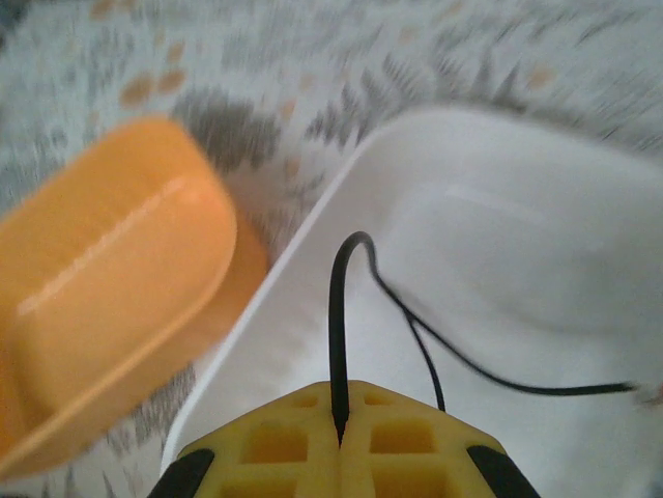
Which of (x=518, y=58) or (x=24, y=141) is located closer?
(x=518, y=58)

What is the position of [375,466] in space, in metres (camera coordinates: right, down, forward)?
(0.006, 0.033, 0.060)

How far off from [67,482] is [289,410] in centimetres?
28.0

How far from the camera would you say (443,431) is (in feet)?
0.23

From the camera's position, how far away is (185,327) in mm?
212

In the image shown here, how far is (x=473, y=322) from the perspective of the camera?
22.2 centimetres

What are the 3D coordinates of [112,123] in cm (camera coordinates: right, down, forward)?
(-21.7, -12.2, 39.2)

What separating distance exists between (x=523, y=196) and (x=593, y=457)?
131 mm

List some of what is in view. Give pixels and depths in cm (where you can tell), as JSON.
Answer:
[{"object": "white tray", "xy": [312, 265], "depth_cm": 21.5}, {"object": "thin black cable", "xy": [337, 312]}]

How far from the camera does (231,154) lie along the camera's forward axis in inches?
12.91

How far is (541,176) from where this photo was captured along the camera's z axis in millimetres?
205

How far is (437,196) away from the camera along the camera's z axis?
247mm

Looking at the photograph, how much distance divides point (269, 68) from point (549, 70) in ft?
0.72

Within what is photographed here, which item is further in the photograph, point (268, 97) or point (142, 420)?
point (268, 97)

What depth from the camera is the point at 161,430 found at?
258 millimetres

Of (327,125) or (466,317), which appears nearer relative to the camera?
(466,317)

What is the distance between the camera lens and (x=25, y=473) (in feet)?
0.77

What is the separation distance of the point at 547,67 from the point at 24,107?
528 millimetres
